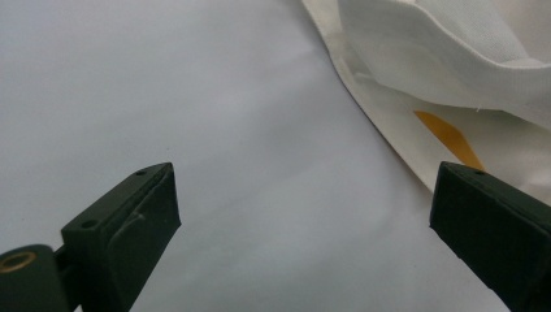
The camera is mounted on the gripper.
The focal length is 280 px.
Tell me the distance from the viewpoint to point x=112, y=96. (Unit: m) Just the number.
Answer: 0.157
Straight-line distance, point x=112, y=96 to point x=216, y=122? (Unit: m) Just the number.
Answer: 0.059
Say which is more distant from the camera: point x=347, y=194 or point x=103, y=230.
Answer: point x=347, y=194
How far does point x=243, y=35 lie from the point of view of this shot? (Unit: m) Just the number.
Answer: 0.189
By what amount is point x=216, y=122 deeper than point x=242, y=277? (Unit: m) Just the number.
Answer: 0.023
